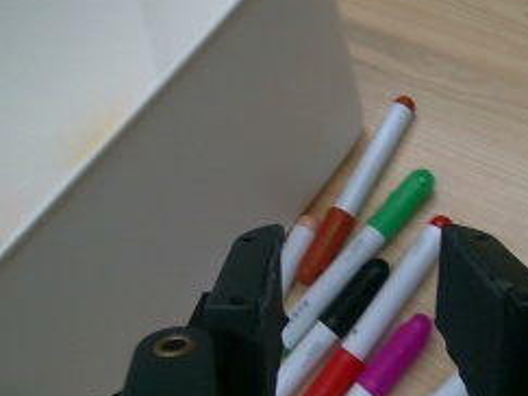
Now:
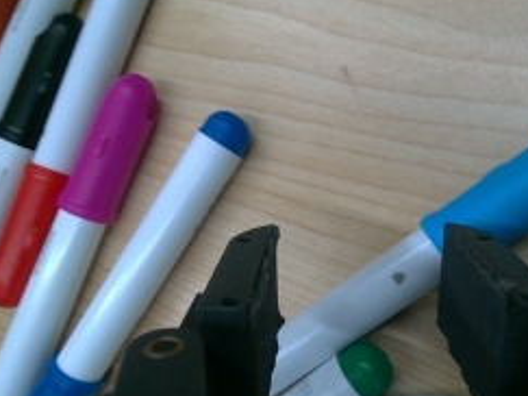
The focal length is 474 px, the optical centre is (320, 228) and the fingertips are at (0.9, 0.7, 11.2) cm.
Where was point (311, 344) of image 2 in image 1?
out of view
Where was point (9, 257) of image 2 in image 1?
out of view
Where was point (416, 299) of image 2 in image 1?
out of view
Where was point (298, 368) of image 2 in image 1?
out of view
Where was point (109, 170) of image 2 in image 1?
[392, 369]
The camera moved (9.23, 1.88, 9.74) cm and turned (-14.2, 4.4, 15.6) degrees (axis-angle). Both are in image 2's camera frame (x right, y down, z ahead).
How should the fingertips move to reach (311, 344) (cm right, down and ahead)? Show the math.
In image 1: out of view, so can't triangulate
Depth ≈ 11.8 cm
Right of the camera = (x - centre x) × depth / focal length = (311 - 320) × 11.8 / 474 = -0.2 cm
Down from the camera = (y - centre y) × depth / focal length = (344 - 228) × 11.8 / 474 = 2.9 cm
From the fingertips = (right, down, depth) - fingertips = (-0.2, 2.9, 11.8) - (0.9, 0.7, 11.2) = (-1.1, 2.2, 0.6) cm
Is that point where the fingertips would close? no
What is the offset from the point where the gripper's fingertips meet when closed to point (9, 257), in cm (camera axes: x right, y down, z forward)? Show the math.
In image 1: out of view, so can't triangulate
Depth ≈ 14.9 cm
Right of the camera = (x - centre x) × depth / focal length = (9 - 320) × 14.9 / 474 = -9.8 cm
Down from the camera = (y - centre y) × depth / focal length = (257 - 228) × 14.9 / 474 = 0.9 cm
From the fingertips = (right, down, depth) - fingertips = (-9.8, 0.9, 14.9) - (0.9, 0.7, 11.2) = (-10.7, 0.2, 3.7) cm
Is that point where the fingertips would close? no
